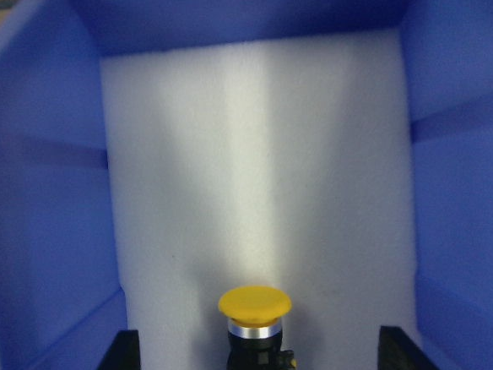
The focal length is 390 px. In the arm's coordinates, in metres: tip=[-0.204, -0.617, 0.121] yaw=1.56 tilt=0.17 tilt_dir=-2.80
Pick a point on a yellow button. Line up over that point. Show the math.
Yellow button: pixel (255, 306)
Spot straight below the gripper: (256, 298)
Gap right in the image ≈ -0.001 m
Gap up in the image ≈ -0.003 m
Image right, in the arm's axes = (cos(yaw), sin(yaw)) = (cos(1.56), sin(1.56)) = (0.011, 1.000)
Image up, in the arm's axes = (-sin(yaw), cos(yaw)) = (-1.000, 0.011)
Move = gap right * image right + gap up * image up = -0.001 * (0.011, 1.000) + (-0.003) * (-1.000, 0.011) = (0.003, -0.001) m
Goal = tip + move = (-0.204, -0.617) + (0.003, -0.001) = (-0.201, -0.618) m
Distance to move = sqrt(0.003^2 + (-0.001)^2) = 0.003 m
Already lined up (within 0.02 m)? 0.003 < 0.02, so yes
